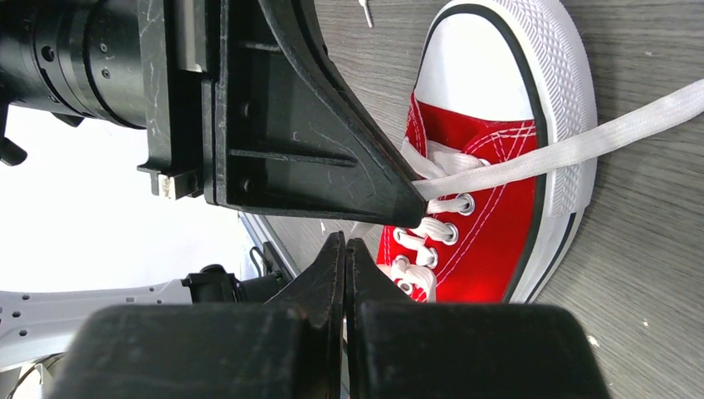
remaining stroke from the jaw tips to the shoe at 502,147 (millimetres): 22
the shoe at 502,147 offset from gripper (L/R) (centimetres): right 6.1
